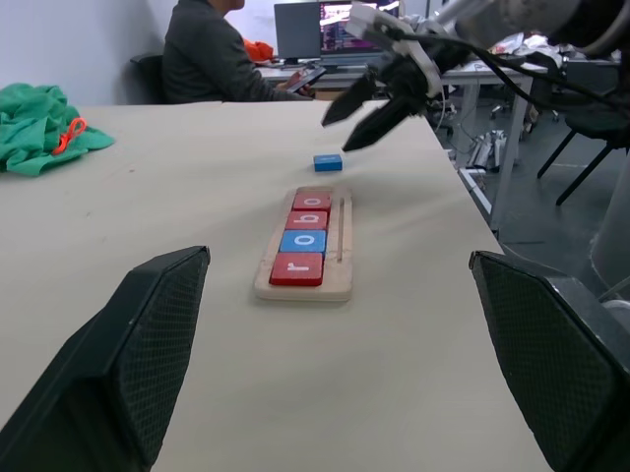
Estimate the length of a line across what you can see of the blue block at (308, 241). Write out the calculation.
True size ≈ 3.0 cm
Edges: (282, 241), (325, 241)
Apparent size = 325 - 282 = 43 px
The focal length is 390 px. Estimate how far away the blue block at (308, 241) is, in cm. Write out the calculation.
Depth = focal length * true size / apparent size = 390 * 3.0 / 43 = 27.2 cm
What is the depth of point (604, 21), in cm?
30.6
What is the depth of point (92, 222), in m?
0.341
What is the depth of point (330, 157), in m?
0.426
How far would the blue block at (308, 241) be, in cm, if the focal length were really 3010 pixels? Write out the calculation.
Depth = focal length * true size / apparent size = 3010 * 3.0 / 43 = 210.0 cm
